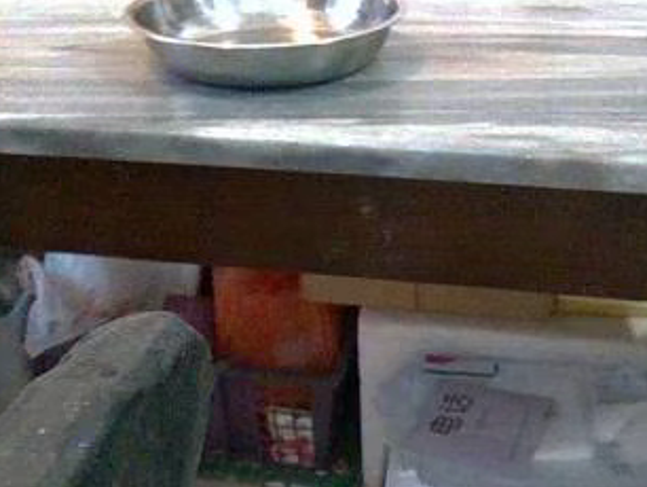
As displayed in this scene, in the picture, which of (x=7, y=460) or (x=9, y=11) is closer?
(x=7, y=460)

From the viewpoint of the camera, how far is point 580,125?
16.25 inches

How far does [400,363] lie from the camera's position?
1.03 metres

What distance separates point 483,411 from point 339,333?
0.26m

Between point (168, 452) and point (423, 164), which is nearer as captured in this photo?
point (168, 452)

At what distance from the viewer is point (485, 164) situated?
0.40 meters

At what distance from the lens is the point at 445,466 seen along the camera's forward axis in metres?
0.86

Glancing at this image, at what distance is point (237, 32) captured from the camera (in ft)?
1.78

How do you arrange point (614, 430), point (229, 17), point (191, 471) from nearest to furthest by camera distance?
point (191, 471)
point (229, 17)
point (614, 430)

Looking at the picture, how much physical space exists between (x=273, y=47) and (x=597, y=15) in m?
0.27

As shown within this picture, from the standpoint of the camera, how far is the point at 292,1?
554mm

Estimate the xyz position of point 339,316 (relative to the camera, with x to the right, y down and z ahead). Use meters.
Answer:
(0.021, 0.095, 1.119)

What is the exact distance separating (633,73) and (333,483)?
836mm

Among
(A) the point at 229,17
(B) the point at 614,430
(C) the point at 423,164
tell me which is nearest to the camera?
(C) the point at 423,164

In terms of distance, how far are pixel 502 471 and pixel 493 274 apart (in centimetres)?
45.7

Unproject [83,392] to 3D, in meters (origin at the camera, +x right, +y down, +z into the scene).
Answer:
(-0.021, 0.013, 0.078)

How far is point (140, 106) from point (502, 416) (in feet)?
1.96

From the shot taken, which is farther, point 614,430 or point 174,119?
point 614,430

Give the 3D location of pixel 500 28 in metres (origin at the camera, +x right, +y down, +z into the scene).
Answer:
(0.116, -0.140, 0.564)

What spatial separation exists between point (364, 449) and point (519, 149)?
0.82 metres

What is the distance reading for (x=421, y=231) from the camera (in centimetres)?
44.4

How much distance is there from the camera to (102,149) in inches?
17.26

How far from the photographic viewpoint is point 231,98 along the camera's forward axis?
46.0 cm
